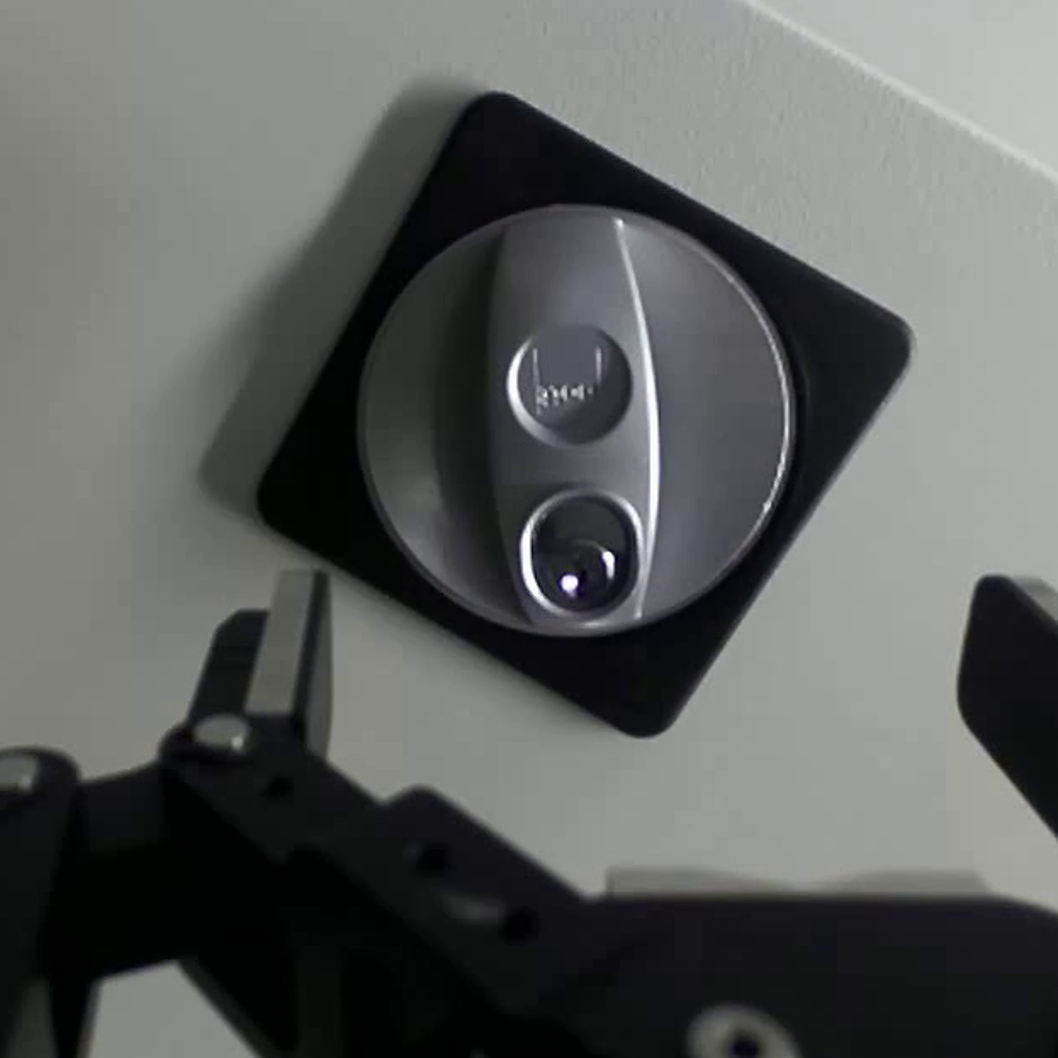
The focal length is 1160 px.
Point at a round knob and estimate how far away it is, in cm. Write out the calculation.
Pixel: (576, 420)
Endpoints: (359, 421), (795, 421)
Apparent size = 795 - 359 = 436 px
Actual size: about 8.3 cm
Depth = focal length * actual size / apparent size = 1160 * 8.3 / 436 = 22.1 cm
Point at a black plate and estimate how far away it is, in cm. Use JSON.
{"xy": [515, 148], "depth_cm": 21.8}
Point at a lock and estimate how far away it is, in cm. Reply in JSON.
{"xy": [581, 561], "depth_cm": 21.3}
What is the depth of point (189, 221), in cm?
22.9
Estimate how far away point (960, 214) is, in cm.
21.8
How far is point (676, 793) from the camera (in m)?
0.238
